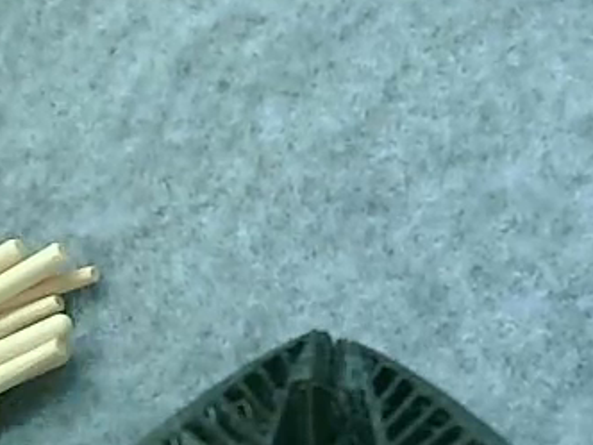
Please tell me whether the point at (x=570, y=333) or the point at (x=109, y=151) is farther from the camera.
The point at (x=109, y=151)
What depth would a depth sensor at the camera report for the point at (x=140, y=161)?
0.199 metres
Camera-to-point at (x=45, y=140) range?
0.211 metres
